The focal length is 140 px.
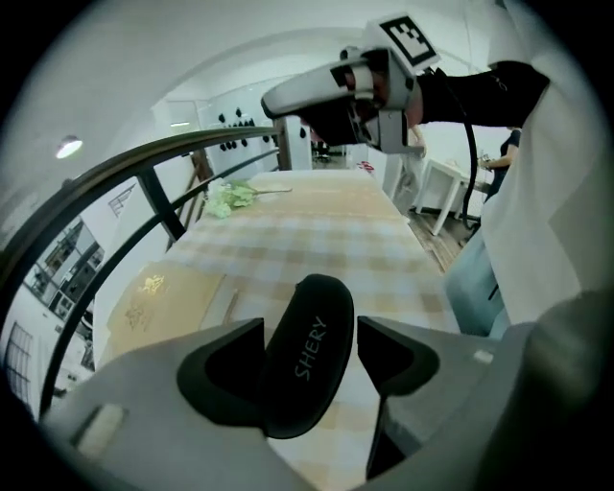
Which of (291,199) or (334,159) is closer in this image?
(291,199)

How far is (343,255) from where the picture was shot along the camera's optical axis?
0.249 metres

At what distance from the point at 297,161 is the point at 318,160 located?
1.377 m

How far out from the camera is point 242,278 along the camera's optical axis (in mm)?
223

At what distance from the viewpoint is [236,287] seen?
0.211m

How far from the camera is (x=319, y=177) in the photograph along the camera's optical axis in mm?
589

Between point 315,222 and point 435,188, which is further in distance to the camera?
point 435,188

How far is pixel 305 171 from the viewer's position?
69.5cm

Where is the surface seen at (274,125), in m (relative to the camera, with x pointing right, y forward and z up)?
(-0.382, 1.336, 1.393)

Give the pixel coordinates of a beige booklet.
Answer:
(157, 298)

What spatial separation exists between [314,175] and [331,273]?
0.559 m

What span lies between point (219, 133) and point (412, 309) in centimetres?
92.8

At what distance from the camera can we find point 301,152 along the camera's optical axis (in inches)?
123.41

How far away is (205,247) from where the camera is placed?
0.945ft

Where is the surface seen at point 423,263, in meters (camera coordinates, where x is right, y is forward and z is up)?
(0.207, 0.219, -0.029)

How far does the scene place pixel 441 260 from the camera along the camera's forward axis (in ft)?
3.746

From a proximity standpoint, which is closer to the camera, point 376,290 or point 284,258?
point 376,290

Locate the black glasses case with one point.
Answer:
[313, 357]

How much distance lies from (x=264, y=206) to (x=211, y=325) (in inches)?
13.68
